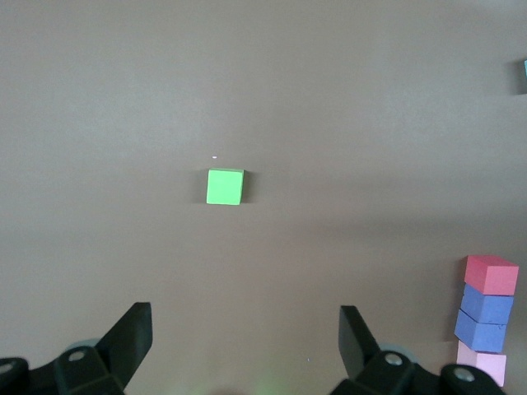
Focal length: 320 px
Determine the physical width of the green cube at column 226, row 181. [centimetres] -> 6.2 centimetres
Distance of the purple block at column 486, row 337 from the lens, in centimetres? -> 63.5 centimetres
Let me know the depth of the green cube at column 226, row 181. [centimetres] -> 56.9 centimetres
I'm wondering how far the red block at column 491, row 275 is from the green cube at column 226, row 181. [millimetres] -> 532 millimetres
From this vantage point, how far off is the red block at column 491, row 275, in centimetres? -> 60.4 centimetres
